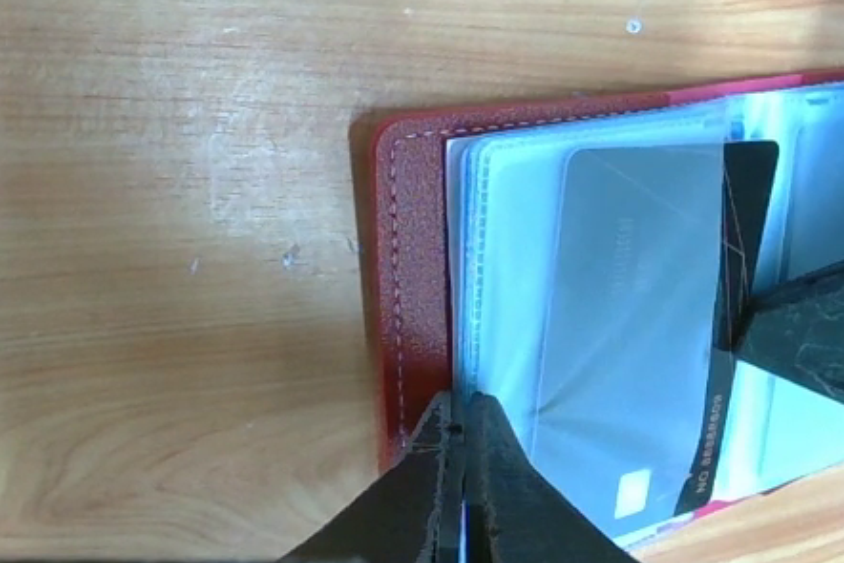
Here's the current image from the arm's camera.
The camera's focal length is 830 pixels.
**What about the black card at (726, 317), within 1.1 in of the jaw tips?**
nope

**Looking at this frame, how far are the fingertips from the grey card at (619, 306) (inches)?**
1.4 in

